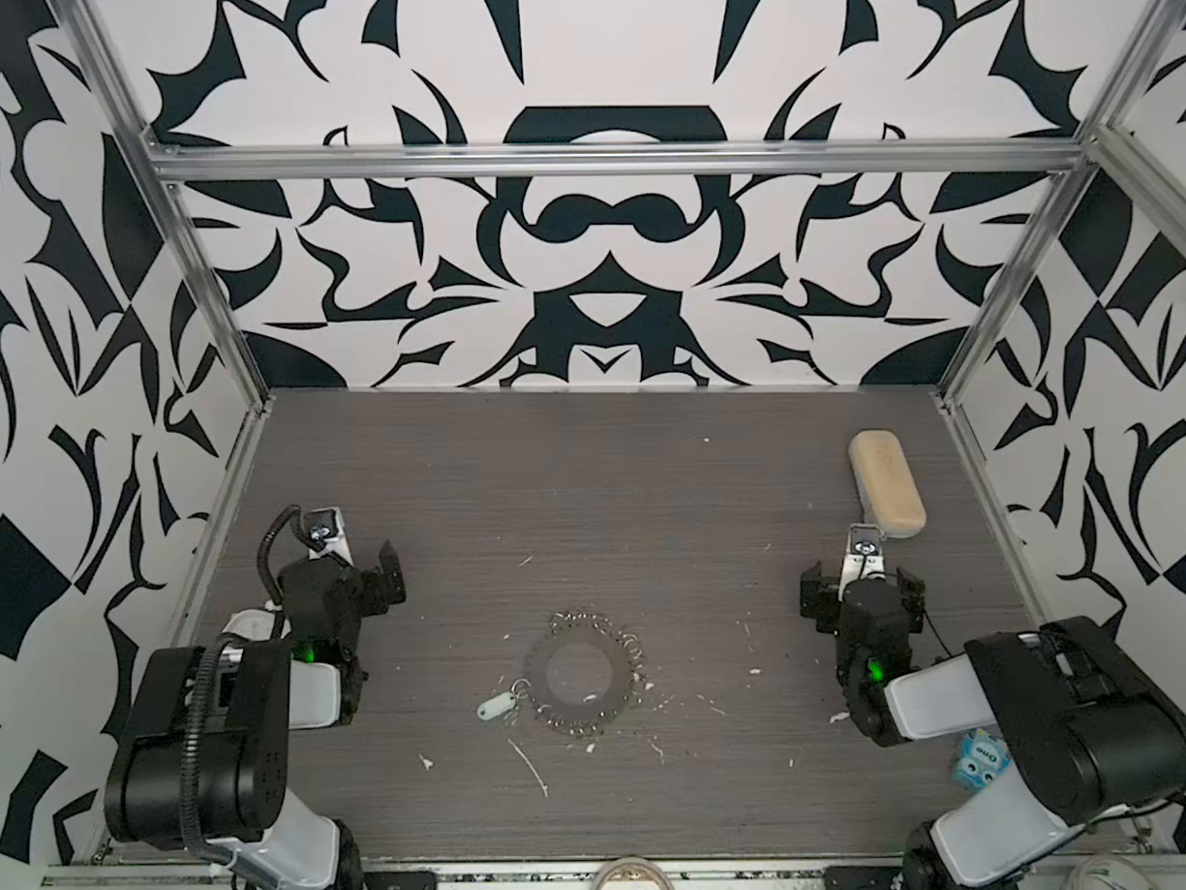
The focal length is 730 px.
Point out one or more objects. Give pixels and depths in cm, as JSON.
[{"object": "mint green key tag", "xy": [491, 707], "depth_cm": 89.2}, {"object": "beige sponge block", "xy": [891, 498], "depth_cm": 105.9}, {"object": "black corrugated cable conduit", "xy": [191, 728], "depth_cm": 43.1}]
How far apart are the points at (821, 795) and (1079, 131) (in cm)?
88.5
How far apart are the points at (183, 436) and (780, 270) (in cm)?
91.4
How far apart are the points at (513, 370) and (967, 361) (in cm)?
74.7
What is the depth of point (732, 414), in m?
1.259
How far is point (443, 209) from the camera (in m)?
1.020
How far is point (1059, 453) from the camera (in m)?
1.005
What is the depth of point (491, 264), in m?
1.089
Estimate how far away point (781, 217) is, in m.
1.036
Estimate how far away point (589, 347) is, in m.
1.209
